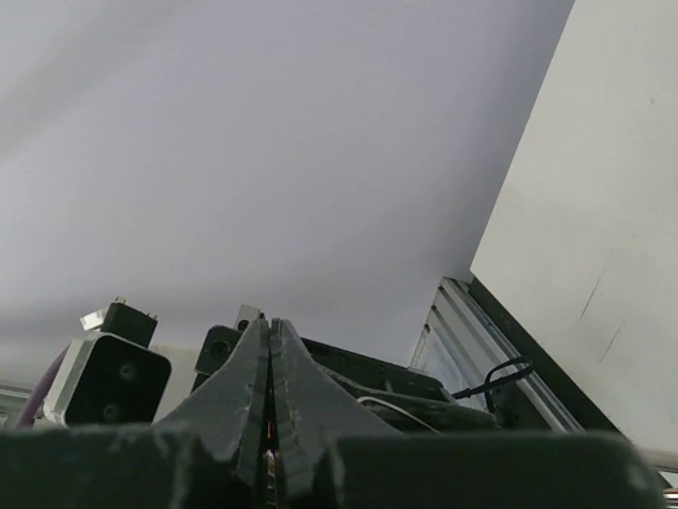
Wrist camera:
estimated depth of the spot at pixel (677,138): 0.40 metres
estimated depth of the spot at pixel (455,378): 0.64 metres
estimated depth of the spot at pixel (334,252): 0.69 metres
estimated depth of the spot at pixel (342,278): 0.71 metres
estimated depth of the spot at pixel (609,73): 0.49 metres
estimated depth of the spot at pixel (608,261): 0.44 metres
